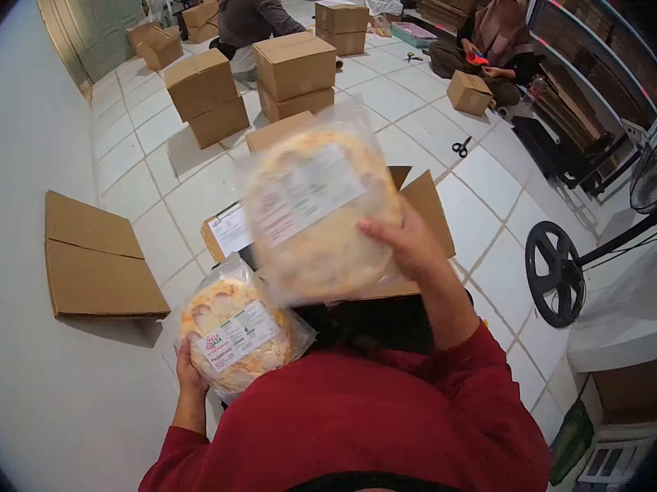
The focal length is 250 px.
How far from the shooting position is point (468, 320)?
0.877 feet

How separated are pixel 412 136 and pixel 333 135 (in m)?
0.80

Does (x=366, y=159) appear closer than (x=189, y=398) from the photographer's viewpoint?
Yes

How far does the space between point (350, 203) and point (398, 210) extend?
0.05 meters

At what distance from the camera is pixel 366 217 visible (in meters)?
0.27

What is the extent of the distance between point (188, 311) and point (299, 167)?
0.32 meters

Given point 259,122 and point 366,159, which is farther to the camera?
point 259,122

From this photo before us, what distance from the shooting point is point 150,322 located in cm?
57.5

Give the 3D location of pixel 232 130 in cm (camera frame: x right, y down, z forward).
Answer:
(-37.4, -45.5, 86.9)

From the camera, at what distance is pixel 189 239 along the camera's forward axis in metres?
0.72

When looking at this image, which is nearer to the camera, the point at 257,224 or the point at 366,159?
the point at 366,159

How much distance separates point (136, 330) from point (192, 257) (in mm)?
300

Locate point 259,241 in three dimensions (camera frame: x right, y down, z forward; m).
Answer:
(-0.096, -0.007, 0.341)

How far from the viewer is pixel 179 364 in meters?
0.36

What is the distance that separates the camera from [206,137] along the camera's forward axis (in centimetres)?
81.8

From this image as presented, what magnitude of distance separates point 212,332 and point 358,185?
344 millimetres

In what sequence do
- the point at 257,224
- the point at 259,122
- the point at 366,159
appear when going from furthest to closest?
the point at 259,122 → the point at 257,224 → the point at 366,159

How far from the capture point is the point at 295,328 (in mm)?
427

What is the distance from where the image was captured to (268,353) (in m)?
0.40

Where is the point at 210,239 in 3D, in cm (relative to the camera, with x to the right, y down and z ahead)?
(-36.3, -1.9, 72.0)

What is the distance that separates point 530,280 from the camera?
2.334 ft

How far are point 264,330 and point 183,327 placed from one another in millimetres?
156

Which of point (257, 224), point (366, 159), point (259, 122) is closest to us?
point (366, 159)
